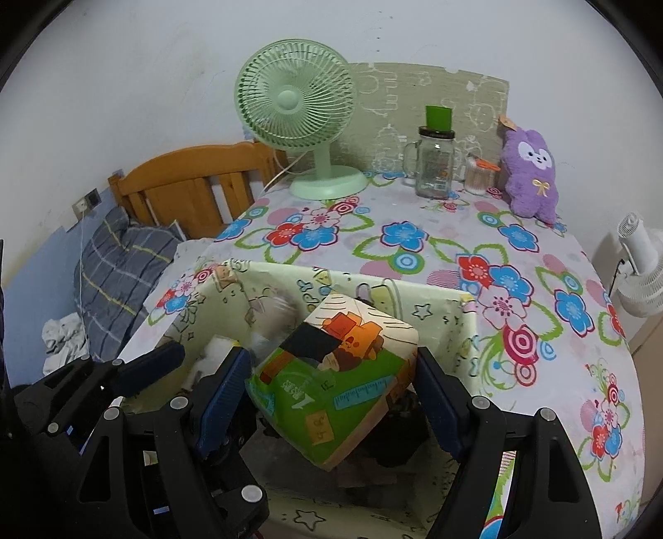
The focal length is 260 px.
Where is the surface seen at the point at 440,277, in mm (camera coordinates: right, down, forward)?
(140, -9, 300)

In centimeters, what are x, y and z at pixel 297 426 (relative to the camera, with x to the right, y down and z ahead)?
(-1.3, 5.6, 9.0)

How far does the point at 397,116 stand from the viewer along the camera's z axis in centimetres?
48.1

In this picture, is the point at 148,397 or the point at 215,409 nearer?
the point at 215,409

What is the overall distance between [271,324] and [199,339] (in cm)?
7.3

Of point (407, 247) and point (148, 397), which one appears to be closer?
point (148, 397)

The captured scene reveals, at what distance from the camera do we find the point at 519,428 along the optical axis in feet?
0.18

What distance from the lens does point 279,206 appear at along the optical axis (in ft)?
1.60

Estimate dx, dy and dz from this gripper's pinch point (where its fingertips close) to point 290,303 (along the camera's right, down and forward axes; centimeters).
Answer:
(-3.2, -2.1, 7.2)

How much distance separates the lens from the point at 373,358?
0.338ft

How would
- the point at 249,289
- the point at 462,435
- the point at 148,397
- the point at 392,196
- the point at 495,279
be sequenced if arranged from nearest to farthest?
1. the point at 462,435
2. the point at 148,397
3. the point at 249,289
4. the point at 495,279
5. the point at 392,196

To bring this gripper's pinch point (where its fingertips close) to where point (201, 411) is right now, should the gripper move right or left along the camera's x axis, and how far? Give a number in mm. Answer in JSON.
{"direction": "left", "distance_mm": 42}

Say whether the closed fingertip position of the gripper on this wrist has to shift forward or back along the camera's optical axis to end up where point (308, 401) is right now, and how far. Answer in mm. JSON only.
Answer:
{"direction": "back", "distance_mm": 34}

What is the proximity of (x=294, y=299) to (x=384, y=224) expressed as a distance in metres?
0.26

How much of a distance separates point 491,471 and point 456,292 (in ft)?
0.41

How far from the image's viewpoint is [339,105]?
338 millimetres

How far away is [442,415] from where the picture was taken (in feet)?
0.24

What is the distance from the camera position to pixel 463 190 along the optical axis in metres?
0.49

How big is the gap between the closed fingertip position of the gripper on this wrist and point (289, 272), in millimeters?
77

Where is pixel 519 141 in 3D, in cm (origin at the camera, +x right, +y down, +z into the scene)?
(40.5, -30.5, 36.5)

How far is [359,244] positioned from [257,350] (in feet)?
0.70

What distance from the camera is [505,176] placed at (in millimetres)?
438

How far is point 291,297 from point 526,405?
24.0 cm

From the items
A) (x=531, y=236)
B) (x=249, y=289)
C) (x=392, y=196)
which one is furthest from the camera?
(x=392, y=196)

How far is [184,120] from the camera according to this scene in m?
0.59

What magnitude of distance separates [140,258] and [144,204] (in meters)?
0.36

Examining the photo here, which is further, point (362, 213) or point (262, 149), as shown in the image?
point (262, 149)
